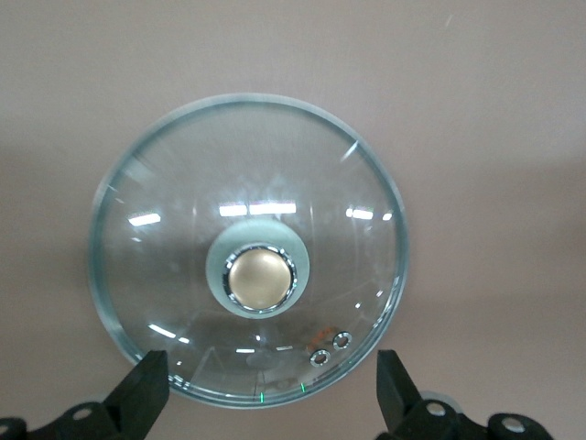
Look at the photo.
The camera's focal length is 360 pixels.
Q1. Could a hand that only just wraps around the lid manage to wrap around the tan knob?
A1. yes

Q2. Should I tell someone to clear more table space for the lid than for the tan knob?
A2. yes

